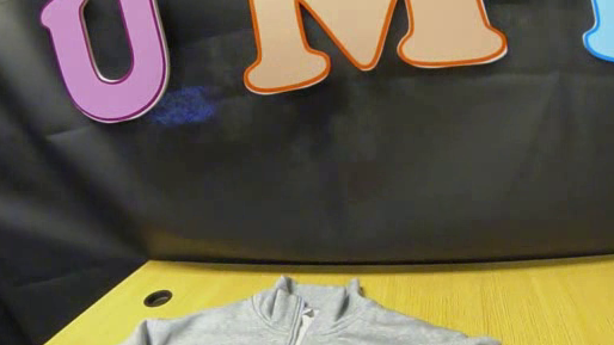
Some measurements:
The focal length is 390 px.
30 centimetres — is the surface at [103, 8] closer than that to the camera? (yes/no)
no

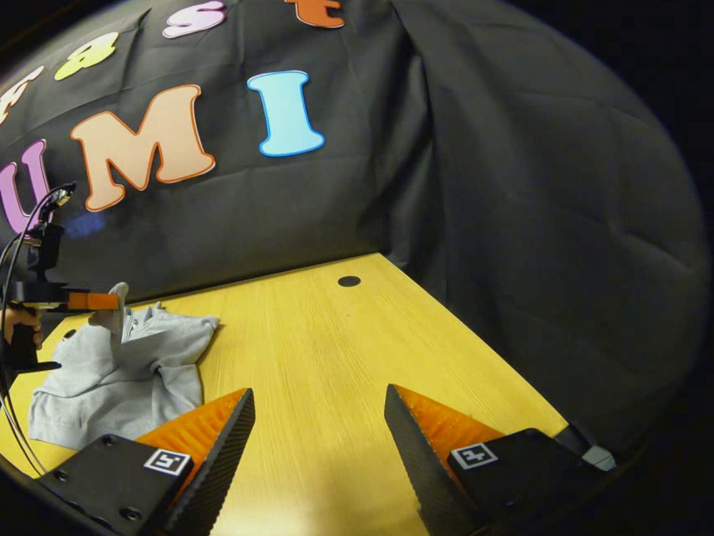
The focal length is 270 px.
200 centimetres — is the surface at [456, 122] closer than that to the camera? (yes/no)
yes

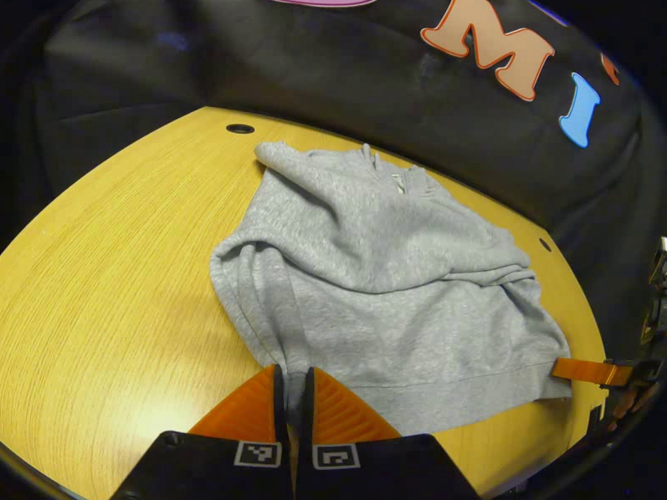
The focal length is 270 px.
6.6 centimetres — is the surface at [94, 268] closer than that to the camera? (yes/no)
no

